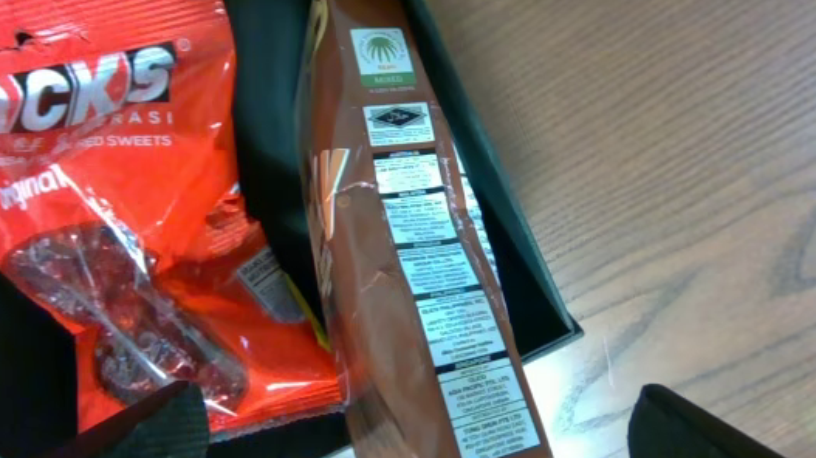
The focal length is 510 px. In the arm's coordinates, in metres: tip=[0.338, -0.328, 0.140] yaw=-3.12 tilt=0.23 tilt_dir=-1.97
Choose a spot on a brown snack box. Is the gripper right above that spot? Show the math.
Brown snack box: at (411, 263)
Where the gripper would land: (401, 357)
Offset right in the picture ≈ 0.003 m
Offset up in the picture ≈ 0.018 m
Picture right, in the arm's axes = (cos(yaw), sin(yaw)) = (cos(-3.12), sin(-3.12)) = (-1.000, -0.022)
Picture up, in the arm's axes = (-sin(yaw), cos(yaw)) = (0.022, -1.000)
Move = offset right × picture right + offset up × picture up = 0.003 × (-1.000, -0.022) + 0.018 × (0.022, -1.000) = (-0.003, -0.018) m
New position = tip + move = (0.338, -0.328) + (-0.003, -0.018) = (0.335, -0.346) m
Length of the move = √((-0.003)² + (-0.018)²) = 0.018 m
Lined up (within 0.02 m)? 0.018 < 0.02, so yes
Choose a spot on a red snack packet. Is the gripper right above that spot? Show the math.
Red snack packet: at (72, 184)
Where the gripper would land: (401, 357)
Offset right in the picture ≈ -0.092 m
Offset up in the picture ≈ 0.033 m
Picture right, in the arm's axes = (cos(yaw), sin(yaw)) = (cos(-3.12), sin(-3.12)) = (-1.000, -0.022)
Picture up, in the arm's axes = (-sin(yaw), cos(yaw)) = (0.022, -1.000)
Move = offset right × picture right + offset up × picture up = -0.092 × (-1.000, -0.022) + 0.033 × (0.022, -1.000) = (0.093, -0.031) m
New position = tip + move = (0.338, -0.328) + (0.093, -0.031) = (0.431, -0.359) m
Length of the move = √(0.093² + (-0.031)²) = 0.098 m
Lined up (within 0.02 m)? 0.098 ≥ 0.02, so no
